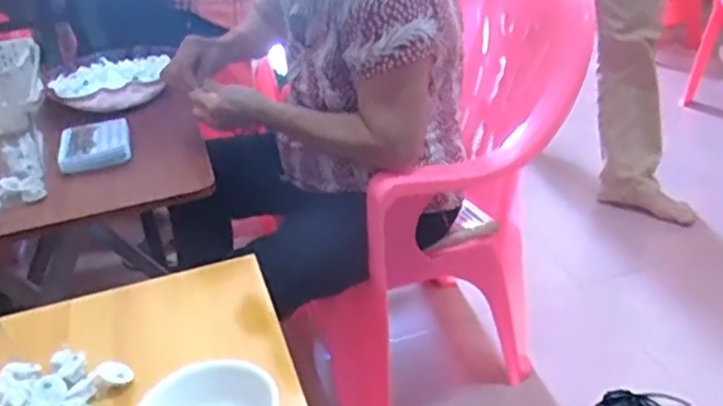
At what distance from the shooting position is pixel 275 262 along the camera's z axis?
3.601 feet

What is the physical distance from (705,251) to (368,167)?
991mm

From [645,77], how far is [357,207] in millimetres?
968

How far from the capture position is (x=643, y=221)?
1.713 metres

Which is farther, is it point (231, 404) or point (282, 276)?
point (282, 276)

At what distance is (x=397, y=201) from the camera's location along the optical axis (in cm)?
101.7

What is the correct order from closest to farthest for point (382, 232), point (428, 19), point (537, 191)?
point (428, 19) → point (382, 232) → point (537, 191)

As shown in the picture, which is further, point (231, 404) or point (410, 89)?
point (410, 89)

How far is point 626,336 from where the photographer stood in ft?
4.419

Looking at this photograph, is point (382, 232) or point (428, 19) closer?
point (428, 19)

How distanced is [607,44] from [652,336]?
688 mm

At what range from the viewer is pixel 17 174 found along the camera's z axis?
104.2 cm

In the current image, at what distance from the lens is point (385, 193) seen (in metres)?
0.998

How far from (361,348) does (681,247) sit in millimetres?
903

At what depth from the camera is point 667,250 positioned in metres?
1.679

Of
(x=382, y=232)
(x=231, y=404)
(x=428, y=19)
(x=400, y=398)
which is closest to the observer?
(x=231, y=404)

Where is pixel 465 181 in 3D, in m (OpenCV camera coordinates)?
(0.148, -0.031, 1.041)

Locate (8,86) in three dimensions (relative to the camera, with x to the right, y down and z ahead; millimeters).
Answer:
(-568, -188, 1173)

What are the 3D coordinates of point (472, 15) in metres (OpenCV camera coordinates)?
(0.199, -0.336, 1.306)

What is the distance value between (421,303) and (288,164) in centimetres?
45.6

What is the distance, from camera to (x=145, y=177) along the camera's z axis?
1019 millimetres

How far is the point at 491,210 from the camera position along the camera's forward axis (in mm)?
1214

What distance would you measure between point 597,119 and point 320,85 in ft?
3.311
